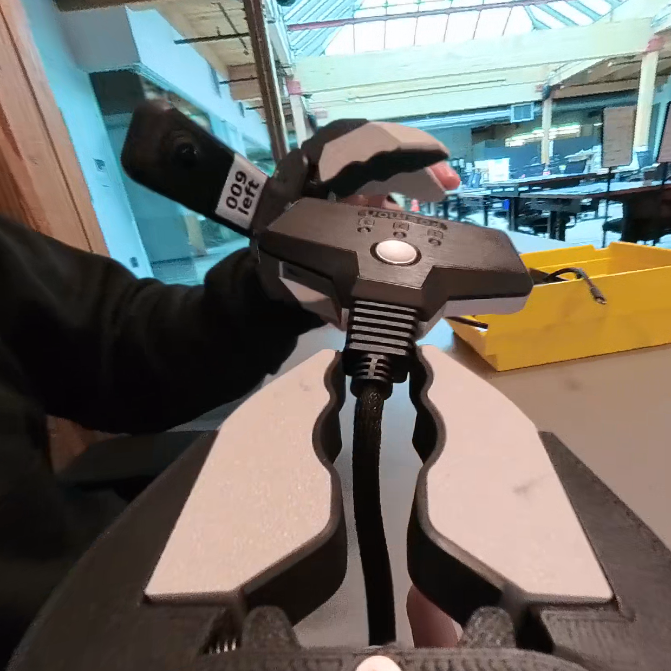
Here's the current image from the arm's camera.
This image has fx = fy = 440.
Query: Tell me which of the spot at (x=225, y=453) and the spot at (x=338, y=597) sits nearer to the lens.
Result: spot at (x=225, y=453)
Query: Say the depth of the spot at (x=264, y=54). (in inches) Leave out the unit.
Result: 194.5
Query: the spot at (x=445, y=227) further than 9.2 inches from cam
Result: Nope.
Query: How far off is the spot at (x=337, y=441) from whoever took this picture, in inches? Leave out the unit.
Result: 4.2
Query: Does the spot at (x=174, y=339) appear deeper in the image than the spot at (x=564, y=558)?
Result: Yep.
